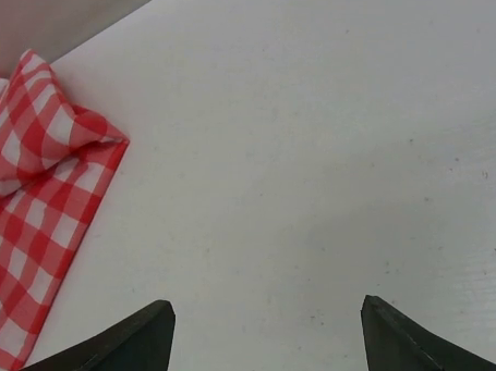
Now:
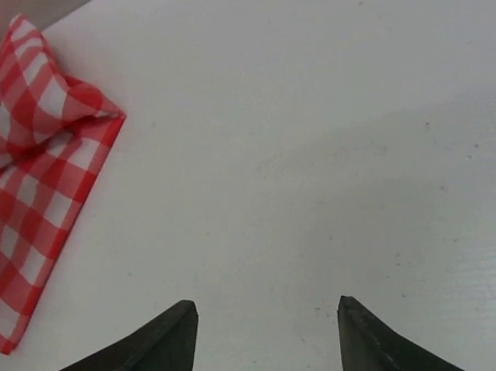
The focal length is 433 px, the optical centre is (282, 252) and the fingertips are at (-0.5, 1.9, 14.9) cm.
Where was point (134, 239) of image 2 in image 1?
[138, 257]
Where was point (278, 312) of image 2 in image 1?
[275, 322]
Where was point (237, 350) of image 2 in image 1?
[235, 360]
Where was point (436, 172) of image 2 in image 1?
[421, 185]
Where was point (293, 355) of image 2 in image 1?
[290, 362]
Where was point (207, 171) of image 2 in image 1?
[207, 191]
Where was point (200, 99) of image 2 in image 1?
[199, 123]
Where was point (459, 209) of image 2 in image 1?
[443, 219]
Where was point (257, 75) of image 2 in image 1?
[255, 100]
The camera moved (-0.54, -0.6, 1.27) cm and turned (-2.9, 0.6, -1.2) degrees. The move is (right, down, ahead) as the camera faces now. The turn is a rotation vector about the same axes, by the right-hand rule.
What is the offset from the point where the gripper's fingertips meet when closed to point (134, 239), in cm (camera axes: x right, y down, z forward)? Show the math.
In image 1: (138, 257)
Lens distortion: small
Without the rotation = (138, 257) rotated by (2.9, -0.6, 1.2) degrees = (133, 232)
Disparity in y = 232 − 239 = -7 px, too small to triangulate
Depth by eye ≈ 33.5 cm
Right of the camera = (x − centre x) × depth ÷ focal length = (134 − 282) × 33.5 ÷ 433 = -11.5 cm
Down from the camera = (y − centre y) × depth ÷ focal length = (239 − 252) × 33.5 ÷ 433 = -1.0 cm
From the fingertips = (right, down, depth) − fingertips = (-11.5, -1.0, 33.5) − (-0.5, 1.9, 14.9) = (-11.0, -2.9, 18.6) cm
Between the fingers? no
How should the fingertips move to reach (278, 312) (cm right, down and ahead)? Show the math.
In image 1: (275, 322)
Lens distortion: small
Without the rotation = (275, 322) rotated by (2.9, -0.6, 1.2) degrees = (269, 299)
Disparity in y = 299 − 312 = -13 px
Pixels from centre = 299 − 252 = 47 px
Depth = (focal length × move down − pixels from centre × move ahead) ÷ disparity = (433 × (-0.6) − 47 × 1.27) ÷ (-13) = (-259.8 − 59.69) ÷ (-13) = -319.49 ÷ (-13) = 24.6 cm
Right of the camera = (x − centre x) × depth ÷ focal length = (278 − 282) × 24.6 ÷ 433 = -0.2 cm
Down from the camera = (y − centre y) × depth ÷ focal length = (312 − 252) × 24.6 ÷ 433 = 3.4 cm
From the fingertips = (right, down, depth) − fingertips = (-0.2, 3.4, 24.6) − (-0.5, 1.9, 14.9) = (0.3, 1.5, 9.7) cm
Between the fingers? no
